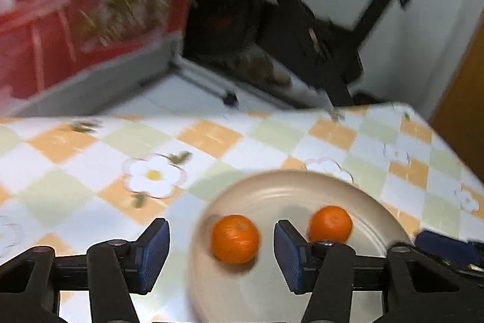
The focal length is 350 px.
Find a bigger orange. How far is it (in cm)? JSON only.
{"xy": [235, 236], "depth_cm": 24.6}
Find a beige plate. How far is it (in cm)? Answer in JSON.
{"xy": [253, 293], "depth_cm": 24.4}
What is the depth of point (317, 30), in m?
0.92
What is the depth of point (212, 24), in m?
1.29
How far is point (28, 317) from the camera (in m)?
0.06
